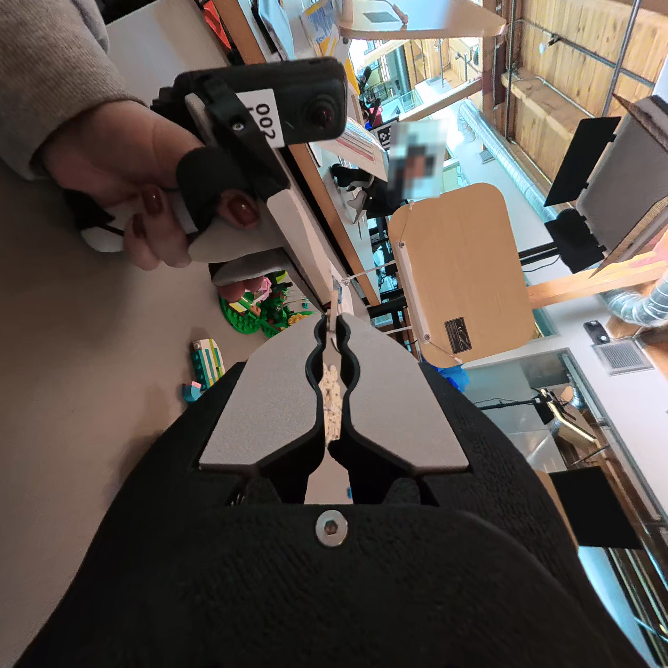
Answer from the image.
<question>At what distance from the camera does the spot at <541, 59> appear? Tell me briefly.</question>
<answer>I'd estimate 4197 millimeters.</answer>
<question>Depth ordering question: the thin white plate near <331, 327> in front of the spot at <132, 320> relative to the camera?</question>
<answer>yes</answer>
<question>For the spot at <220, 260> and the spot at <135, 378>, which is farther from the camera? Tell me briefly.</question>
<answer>The spot at <135, 378> is deeper.</answer>
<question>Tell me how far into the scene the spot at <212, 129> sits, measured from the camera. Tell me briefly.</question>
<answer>Roughly 142 millimeters.</answer>
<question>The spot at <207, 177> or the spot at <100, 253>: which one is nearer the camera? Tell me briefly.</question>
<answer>It's the spot at <207, 177>.</answer>
